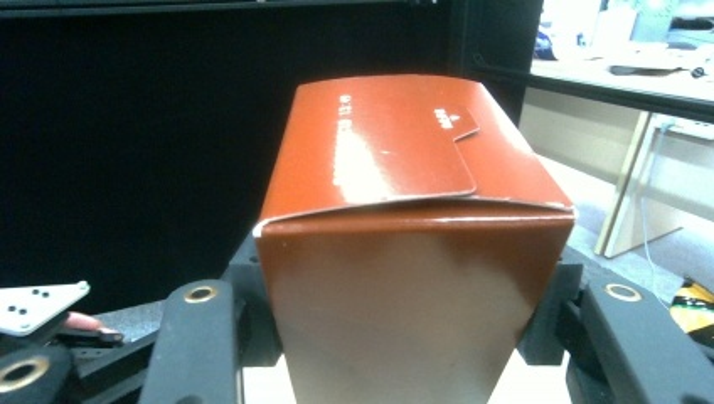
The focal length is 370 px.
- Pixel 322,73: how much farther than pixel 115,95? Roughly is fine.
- The additional distance from the camera to pixel 322,73, beyond pixel 115,95, is 22 centimeters.
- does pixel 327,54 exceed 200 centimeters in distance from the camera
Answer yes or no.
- No.
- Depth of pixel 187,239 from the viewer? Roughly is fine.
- In this image, the depth of pixel 187,239 is roughly 123 centimeters.
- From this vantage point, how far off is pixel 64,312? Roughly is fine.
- Measured from the camera, pixel 64,312 is 29 centimeters away.
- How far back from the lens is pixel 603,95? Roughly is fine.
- Relative to the camera, pixel 603,95 sits at a depth of 96 centimeters.
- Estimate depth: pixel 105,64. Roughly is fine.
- Pixel 105,64 sits 92 centimeters from the camera.
